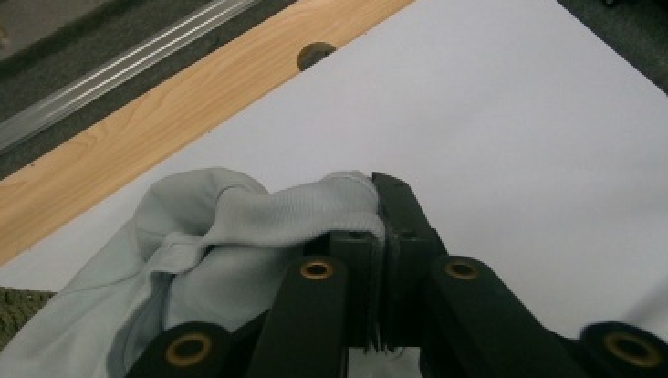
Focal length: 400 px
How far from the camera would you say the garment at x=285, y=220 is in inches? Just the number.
4.0
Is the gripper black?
Yes, it is.
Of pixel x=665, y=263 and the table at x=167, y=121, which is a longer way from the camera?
table at x=167, y=121
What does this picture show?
A black robotic gripper is holding a piece of light grey fabric above a white surface with a wood-look edge.
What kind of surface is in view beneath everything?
It is a smooth white surface with a strip of light wood grain along one side.
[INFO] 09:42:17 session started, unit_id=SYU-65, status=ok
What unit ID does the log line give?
SYU-65
